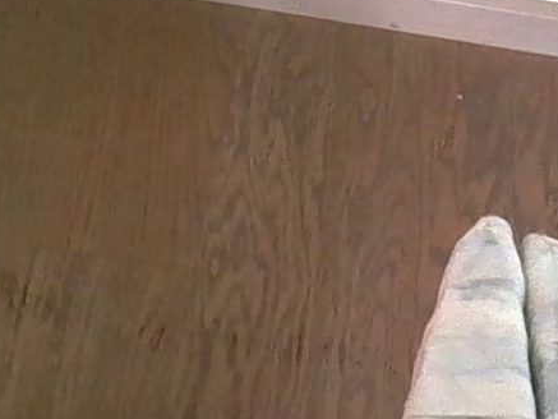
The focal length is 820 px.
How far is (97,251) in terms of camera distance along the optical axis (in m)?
0.69

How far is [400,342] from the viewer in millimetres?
633

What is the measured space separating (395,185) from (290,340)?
5.96 inches

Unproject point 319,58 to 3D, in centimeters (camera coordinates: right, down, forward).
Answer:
(3.7, -12.5, 70.2)

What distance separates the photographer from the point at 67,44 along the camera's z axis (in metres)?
0.73

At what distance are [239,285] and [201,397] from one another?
0.306 feet

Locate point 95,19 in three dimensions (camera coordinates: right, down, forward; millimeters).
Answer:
(-148, -155, 737)

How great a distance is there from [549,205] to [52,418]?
42.9cm

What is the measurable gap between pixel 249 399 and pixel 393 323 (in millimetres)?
127

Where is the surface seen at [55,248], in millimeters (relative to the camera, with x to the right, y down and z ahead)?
(-174, 33, 692)

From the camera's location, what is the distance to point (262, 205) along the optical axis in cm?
67.8

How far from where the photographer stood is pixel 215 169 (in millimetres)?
690

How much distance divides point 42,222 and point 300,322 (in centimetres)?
22.2

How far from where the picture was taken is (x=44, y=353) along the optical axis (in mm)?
672

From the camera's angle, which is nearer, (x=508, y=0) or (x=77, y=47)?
(x=508, y=0)

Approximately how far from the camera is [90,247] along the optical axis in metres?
0.69

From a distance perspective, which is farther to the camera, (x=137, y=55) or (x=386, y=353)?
(x=137, y=55)

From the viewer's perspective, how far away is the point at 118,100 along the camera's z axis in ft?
2.35

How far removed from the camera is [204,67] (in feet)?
2.34

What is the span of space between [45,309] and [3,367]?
0.178 feet

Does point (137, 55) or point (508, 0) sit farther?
point (137, 55)
